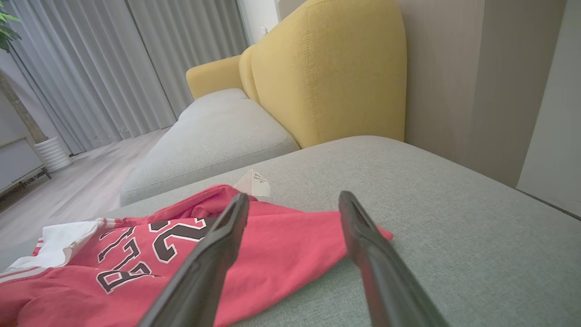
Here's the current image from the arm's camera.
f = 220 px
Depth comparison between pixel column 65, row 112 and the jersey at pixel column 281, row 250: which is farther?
Pixel column 65, row 112, I'd say.
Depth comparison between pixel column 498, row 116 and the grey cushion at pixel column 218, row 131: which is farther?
The grey cushion at pixel column 218, row 131, I'd say.
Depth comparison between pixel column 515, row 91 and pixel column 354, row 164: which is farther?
Pixel column 515, row 91, I'd say.
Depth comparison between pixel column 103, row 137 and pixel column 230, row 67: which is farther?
Pixel column 103, row 137, I'd say.
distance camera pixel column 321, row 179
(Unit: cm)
The camera is 35.5 centimetres from pixel column 321, row 179.
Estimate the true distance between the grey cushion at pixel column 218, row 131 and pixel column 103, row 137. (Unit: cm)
They're about 362.8 centimetres apart.
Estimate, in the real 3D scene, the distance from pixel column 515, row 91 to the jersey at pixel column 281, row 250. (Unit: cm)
The distance is about 66.7 centimetres.
